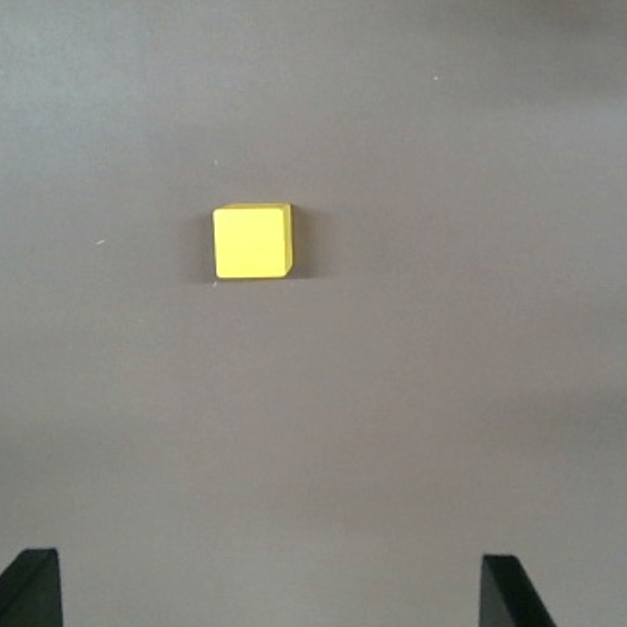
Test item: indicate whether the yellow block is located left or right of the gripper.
left
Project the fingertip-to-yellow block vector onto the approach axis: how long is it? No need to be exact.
351 millimetres
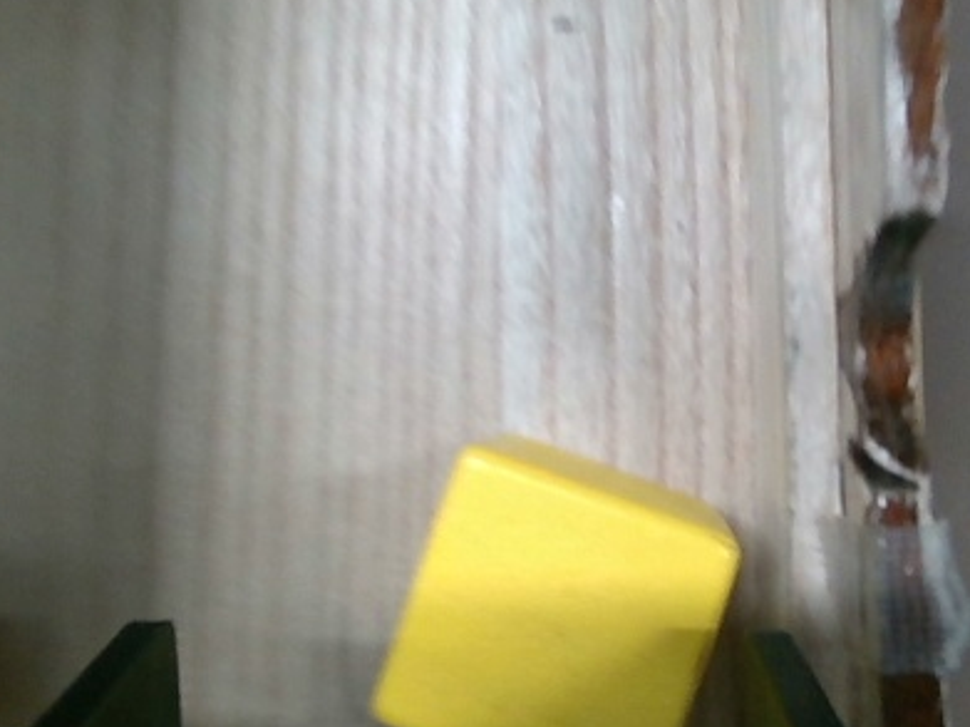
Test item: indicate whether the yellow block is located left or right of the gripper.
right
